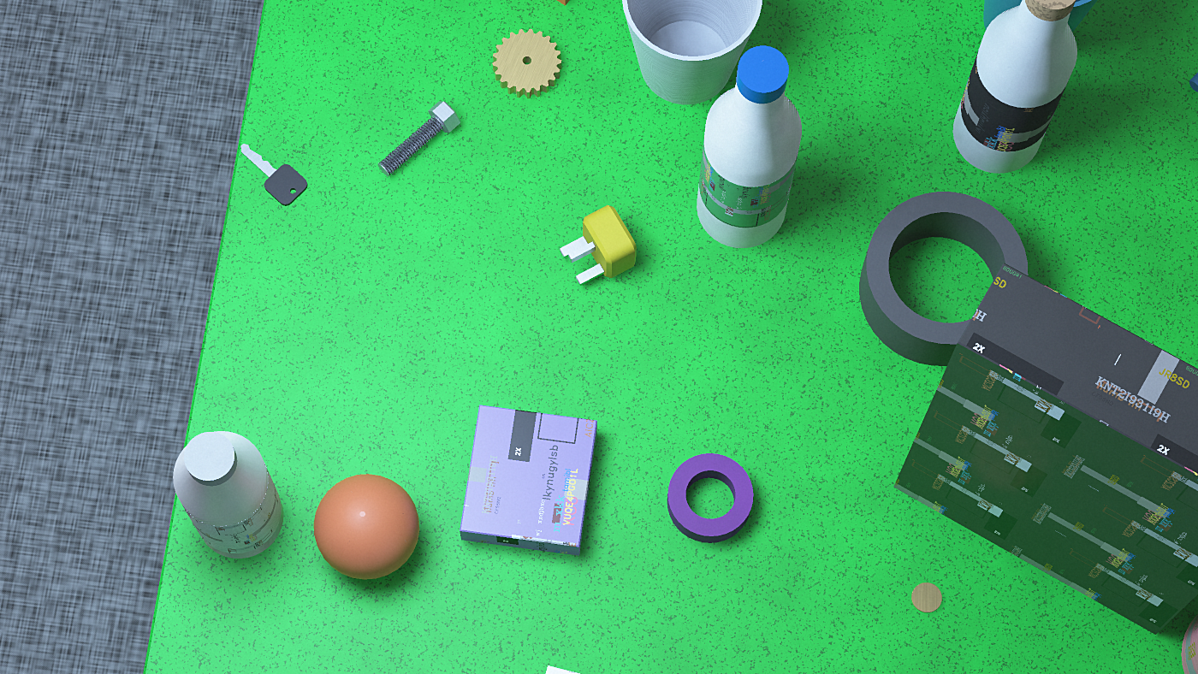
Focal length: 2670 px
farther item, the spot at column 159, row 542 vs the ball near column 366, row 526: spot at column 159, row 542
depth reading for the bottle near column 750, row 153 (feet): 5
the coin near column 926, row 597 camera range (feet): 6
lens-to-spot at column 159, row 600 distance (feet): 6
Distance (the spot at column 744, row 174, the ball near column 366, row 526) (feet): 1
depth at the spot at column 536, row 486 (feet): 6
